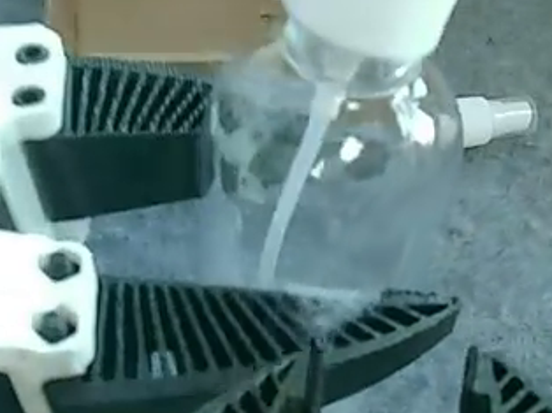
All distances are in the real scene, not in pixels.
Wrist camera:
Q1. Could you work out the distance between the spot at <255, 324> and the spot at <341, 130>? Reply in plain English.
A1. The distance of the spot at <255, 324> from the spot at <341, 130> is about 0.04 m.

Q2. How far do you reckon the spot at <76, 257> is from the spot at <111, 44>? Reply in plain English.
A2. The direct distance between the spot at <76, 257> and the spot at <111, 44> works out to 0.28 m.

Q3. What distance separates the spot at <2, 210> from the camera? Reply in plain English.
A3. The depth of the spot at <2, 210> is 0.14 m.

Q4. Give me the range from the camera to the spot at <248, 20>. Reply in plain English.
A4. In camera coordinates, the spot at <248, 20> has a depth of 0.41 m.

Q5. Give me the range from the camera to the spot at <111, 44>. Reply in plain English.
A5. The spot at <111, 44> appears at a camera distance of 0.39 m.

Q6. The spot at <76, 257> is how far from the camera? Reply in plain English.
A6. From the look of it, the spot at <76, 257> is 0.13 m from the camera.

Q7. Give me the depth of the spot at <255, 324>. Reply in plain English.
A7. Along the camera's viewing axis, the spot at <255, 324> is 0.13 m out.

